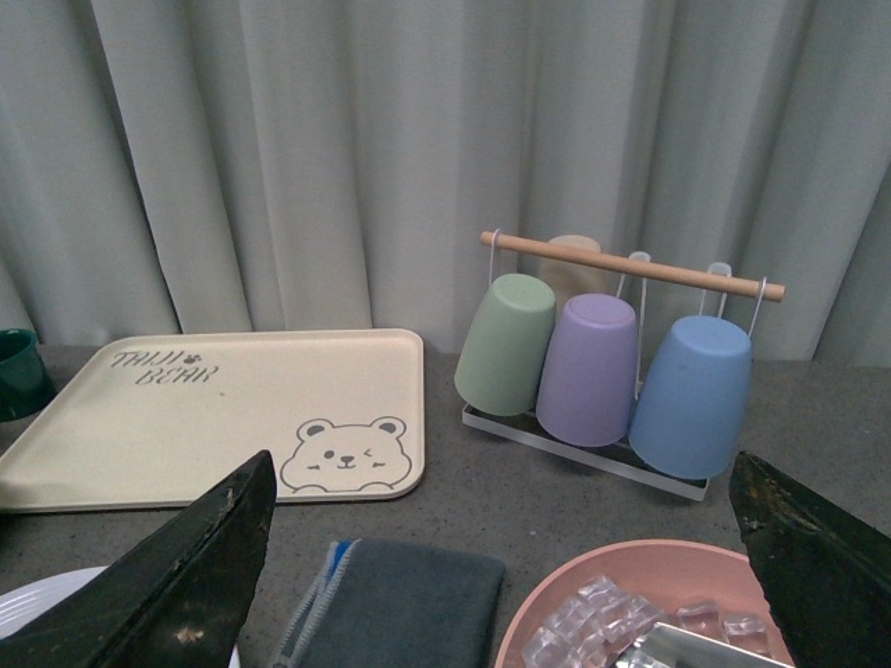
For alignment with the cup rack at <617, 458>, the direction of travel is right.
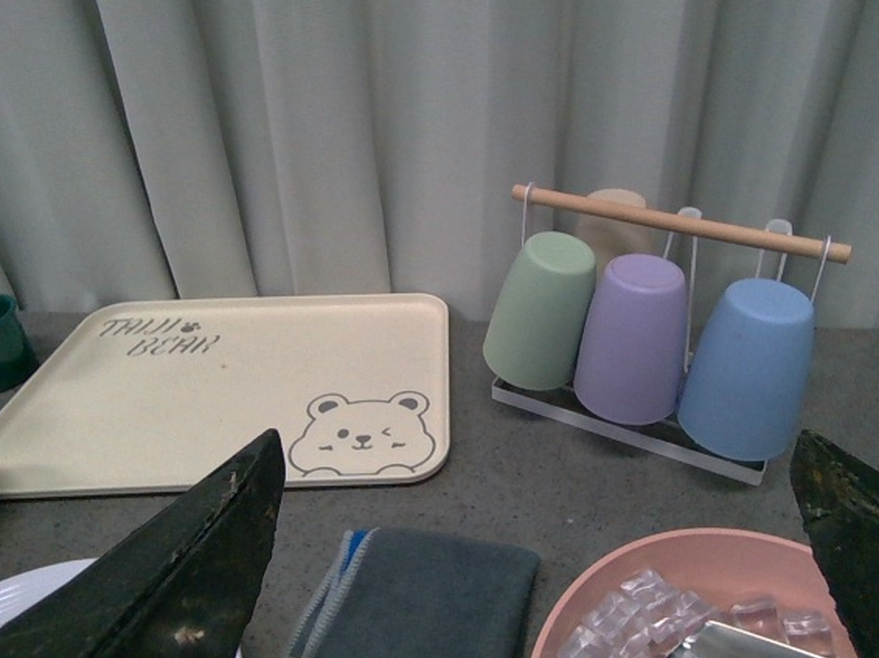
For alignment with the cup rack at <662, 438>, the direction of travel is right.
